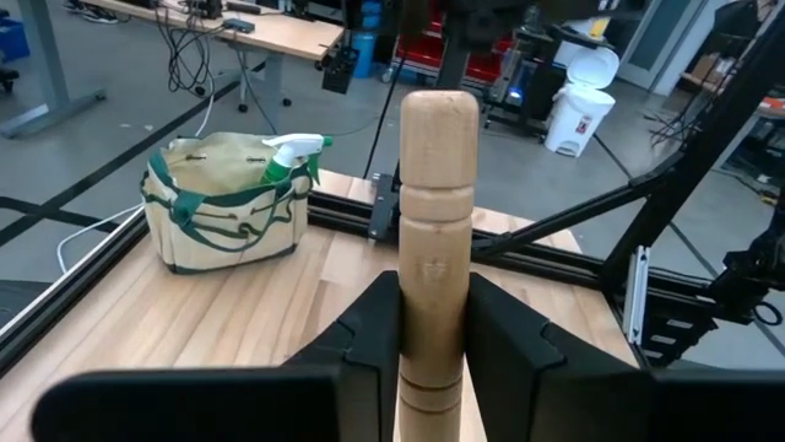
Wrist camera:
Q: Check whether the beige gardening bag measures more than 37cm from side to side. Reply YES or NO.
A: NO
Q: Give me the range from the camera to the wooden handle. Report lengths in centimetres.
A: approximately 8.3cm
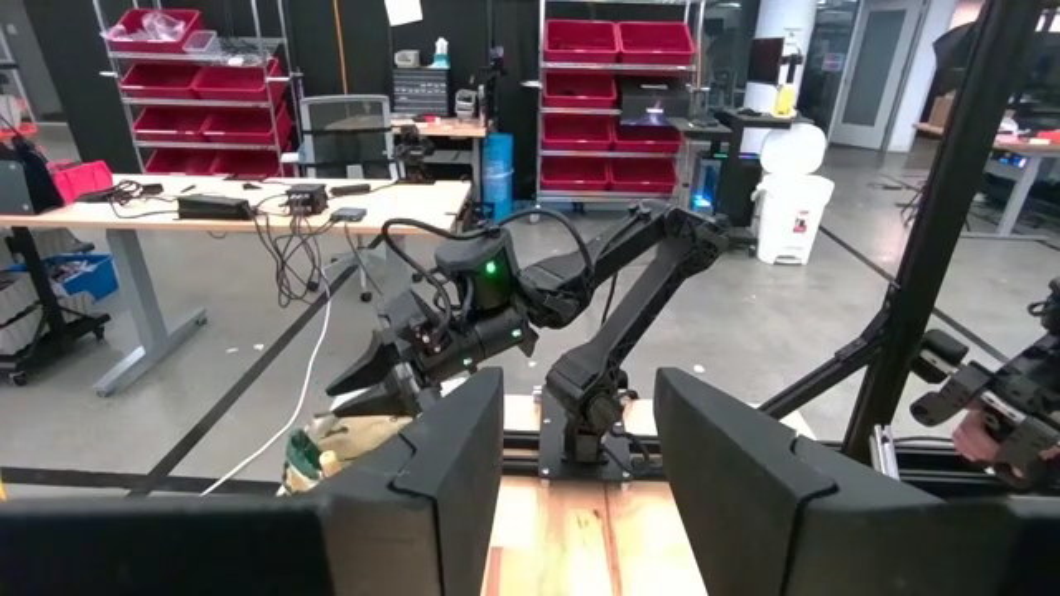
Q: Check whether the white bin at (x=792, y=196) measures more than 20cm from side to side. Reply YES or NO.
A: YES
Q: Give me the range from the camera to the white bin at (x=792, y=196). Report lengths in centimetres.
A: approximately 347.9cm
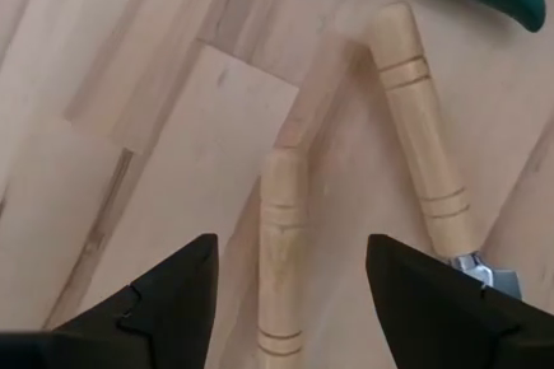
Q: Give me the range from the camera to the wooden handle at (x=395, y=41). Report lengths in centimetres.
A: approximately 13.9cm
